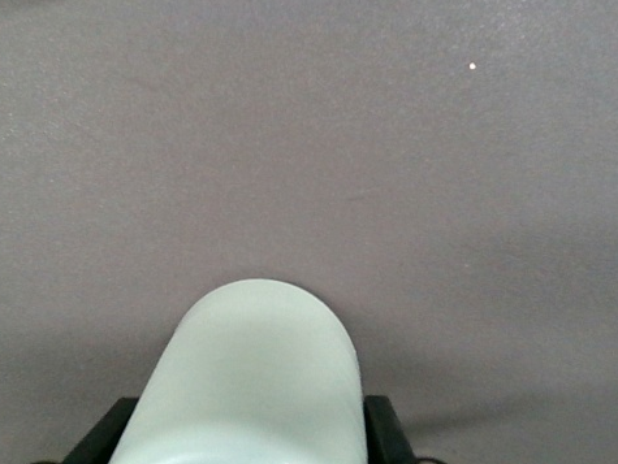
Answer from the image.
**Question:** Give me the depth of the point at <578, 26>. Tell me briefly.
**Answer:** Somewhere near 6.6 in.

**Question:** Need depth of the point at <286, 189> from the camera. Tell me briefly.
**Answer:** 6.7 in, roughly.

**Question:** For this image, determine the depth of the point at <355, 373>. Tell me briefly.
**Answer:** 6.0 in, roughly.

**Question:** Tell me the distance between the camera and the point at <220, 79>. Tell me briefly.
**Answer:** Roughly 6.6 in from the viewpoint.

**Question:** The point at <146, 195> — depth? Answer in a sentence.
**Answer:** Its depth is about 6.7 in.

